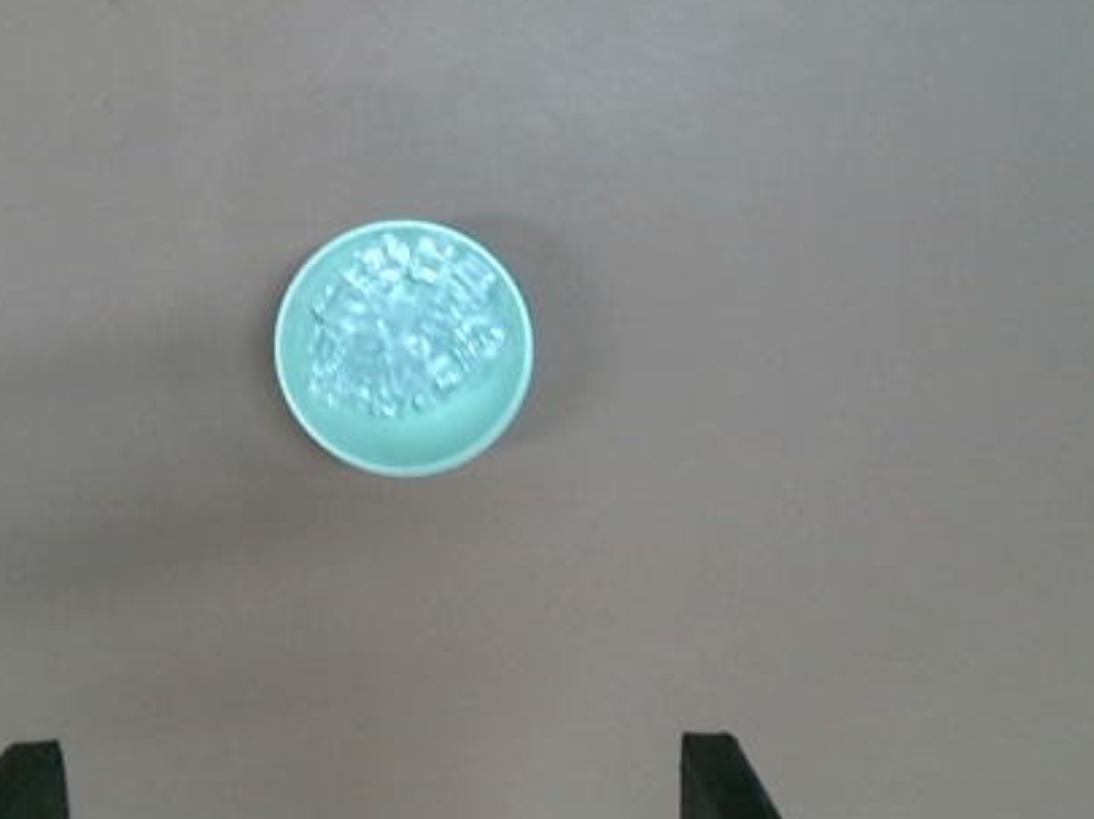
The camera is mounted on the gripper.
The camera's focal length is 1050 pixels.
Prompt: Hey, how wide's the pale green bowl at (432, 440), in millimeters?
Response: It's about 136mm across.

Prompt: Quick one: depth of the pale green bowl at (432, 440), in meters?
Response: The camera is 0.571m from the pale green bowl at (432, 440).

